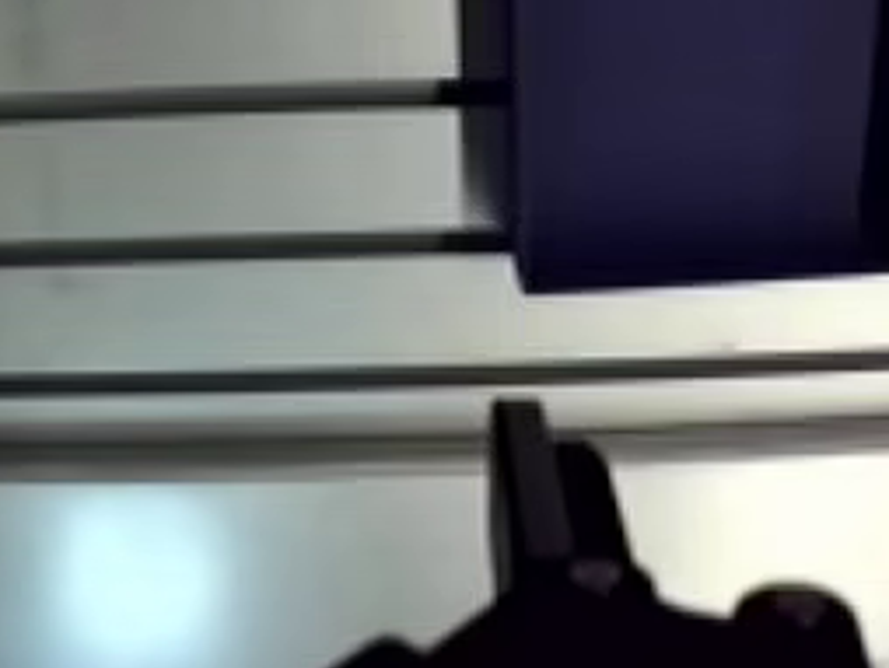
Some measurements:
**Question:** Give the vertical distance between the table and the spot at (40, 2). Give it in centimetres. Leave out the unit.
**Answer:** 0.0

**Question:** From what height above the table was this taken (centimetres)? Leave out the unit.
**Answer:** 38.5

